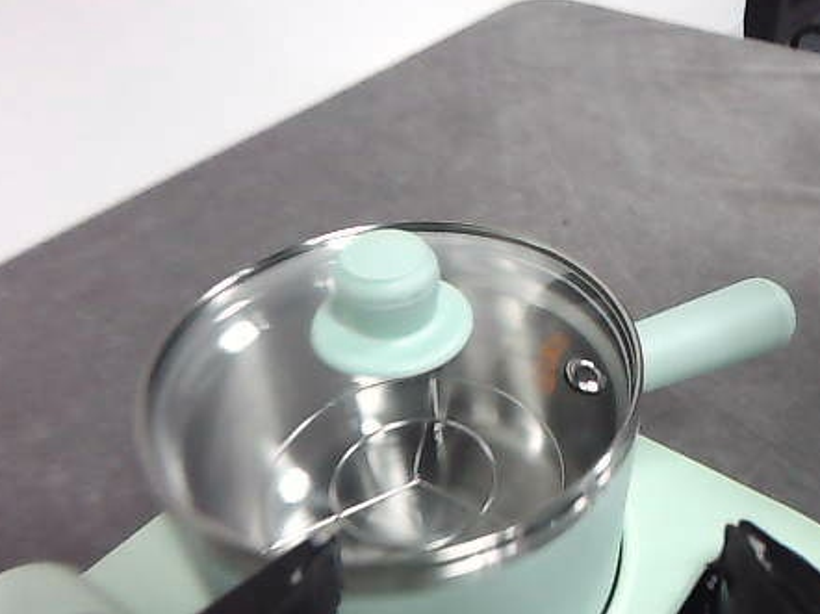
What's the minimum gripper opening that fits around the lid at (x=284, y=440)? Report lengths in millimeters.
around 103 mm

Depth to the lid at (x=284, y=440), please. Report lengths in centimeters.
around 30.7 cm

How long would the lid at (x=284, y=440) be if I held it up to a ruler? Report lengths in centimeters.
around 15.4 cm

